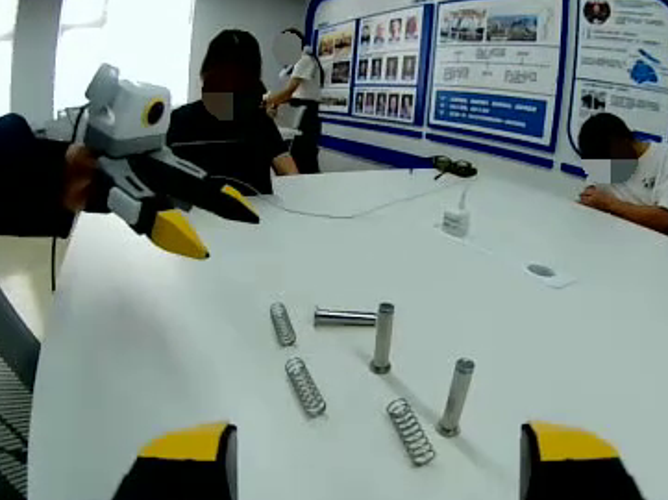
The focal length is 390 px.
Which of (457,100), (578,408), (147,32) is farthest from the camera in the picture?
(147,32)

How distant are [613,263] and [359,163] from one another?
3.523 m

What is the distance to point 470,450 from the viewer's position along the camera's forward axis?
214mm

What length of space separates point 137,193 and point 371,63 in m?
3.672

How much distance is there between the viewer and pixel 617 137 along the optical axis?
110.9 cm

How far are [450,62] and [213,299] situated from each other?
2845 mm

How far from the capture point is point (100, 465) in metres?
0.183

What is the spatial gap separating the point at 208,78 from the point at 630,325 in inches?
43.87

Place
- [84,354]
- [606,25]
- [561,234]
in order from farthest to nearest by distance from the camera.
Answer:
[606,25]
[561,234]
[84,354]

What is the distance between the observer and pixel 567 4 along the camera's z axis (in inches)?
66.14

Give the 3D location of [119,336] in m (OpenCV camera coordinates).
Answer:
(-0.200, 0.078, 0.315)

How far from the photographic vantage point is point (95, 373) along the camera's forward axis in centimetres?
26.3

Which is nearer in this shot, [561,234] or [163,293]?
[163,293]

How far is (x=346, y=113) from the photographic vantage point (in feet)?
12.994

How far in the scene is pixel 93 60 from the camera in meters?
3.382

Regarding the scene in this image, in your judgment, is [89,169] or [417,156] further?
[417,156]

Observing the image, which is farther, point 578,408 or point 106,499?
point 578,408

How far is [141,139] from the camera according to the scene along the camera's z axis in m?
0.307

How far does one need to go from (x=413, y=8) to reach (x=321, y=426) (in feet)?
11.304

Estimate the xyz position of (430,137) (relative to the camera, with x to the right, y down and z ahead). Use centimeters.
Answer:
(76.0, -90.3, 296.9)

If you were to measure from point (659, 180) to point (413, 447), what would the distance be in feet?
4.612

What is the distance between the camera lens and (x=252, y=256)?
0.504 meters

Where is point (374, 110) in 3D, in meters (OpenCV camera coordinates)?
(0.369, -1.336, 3.542)
